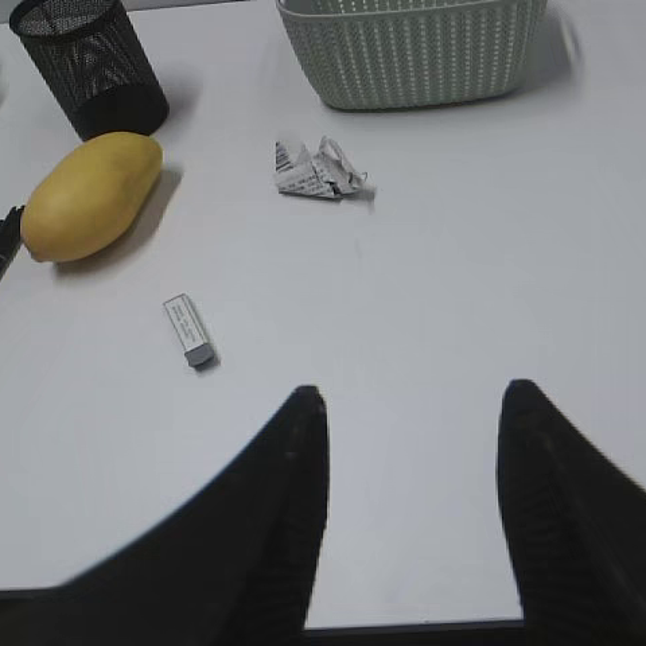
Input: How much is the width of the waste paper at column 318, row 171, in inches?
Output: 1.7 in or so.
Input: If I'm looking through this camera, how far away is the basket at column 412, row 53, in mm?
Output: Roughly 465 mm.
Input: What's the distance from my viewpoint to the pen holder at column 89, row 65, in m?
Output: 0.470 m, roughly.
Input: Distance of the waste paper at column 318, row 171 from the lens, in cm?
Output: It's about 47.3 cm away.
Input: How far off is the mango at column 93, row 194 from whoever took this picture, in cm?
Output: That's 42.0 cm.
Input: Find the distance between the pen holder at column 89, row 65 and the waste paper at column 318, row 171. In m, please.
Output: approx 0.177 m
